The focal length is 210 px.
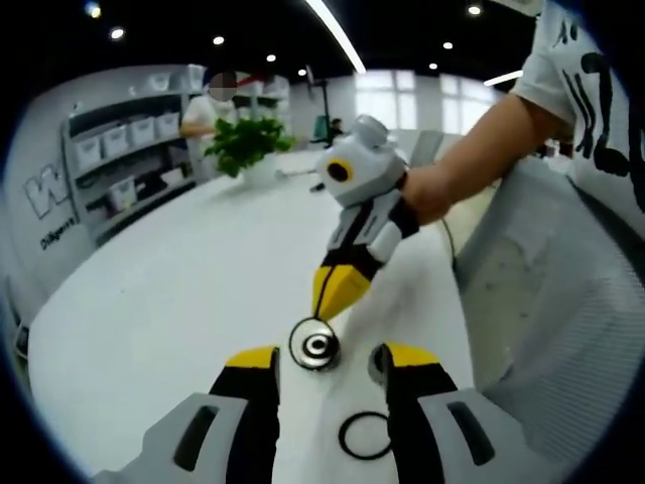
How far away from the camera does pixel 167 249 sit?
0.43 meters

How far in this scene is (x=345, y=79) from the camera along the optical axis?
3.82 meters

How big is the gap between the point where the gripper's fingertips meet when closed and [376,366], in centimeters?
7.0

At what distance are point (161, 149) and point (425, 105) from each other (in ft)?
16.36

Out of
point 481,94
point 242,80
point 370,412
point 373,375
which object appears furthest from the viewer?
point 481,94

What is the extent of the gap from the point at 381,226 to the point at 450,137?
5.21 m

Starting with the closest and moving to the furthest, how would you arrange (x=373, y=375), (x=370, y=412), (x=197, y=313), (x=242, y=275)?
(x=370, y=412)
(x=373, y=375)
(x=197, y=313)
(x=242, y=275)

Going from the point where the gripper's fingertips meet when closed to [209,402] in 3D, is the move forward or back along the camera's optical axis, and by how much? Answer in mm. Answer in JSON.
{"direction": "back", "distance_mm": 65}

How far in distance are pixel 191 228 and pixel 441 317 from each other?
618 mm

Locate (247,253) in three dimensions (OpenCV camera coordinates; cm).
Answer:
(-14.7, 1.0, 37.2)

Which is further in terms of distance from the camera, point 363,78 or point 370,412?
point 363,78

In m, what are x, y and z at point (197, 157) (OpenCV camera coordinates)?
(-1.451, -1.001, 1.895)

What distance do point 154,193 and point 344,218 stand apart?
2360 millimetres

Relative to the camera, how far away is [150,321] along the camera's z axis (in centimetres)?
22.8

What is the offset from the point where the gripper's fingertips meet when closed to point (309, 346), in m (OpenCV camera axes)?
(-0.020, 0.032, 0.067)

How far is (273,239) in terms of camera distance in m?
0.41

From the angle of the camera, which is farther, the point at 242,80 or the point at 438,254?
the point at 242,80

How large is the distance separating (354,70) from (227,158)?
489.7cm

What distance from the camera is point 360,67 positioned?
3.52m

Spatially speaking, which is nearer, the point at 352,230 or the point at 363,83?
the point at 352,230

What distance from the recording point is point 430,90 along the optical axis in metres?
3.39

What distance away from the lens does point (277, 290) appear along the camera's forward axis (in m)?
0.28

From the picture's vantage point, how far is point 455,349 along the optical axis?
0.17m

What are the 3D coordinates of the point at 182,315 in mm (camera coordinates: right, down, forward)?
(-207, 95, 244)

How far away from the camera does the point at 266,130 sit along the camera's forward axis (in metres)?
0.67

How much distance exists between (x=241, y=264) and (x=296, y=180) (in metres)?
0.55

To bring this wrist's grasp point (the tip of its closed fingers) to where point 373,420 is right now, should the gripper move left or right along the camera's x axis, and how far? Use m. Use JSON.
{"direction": "right", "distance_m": 0.033}
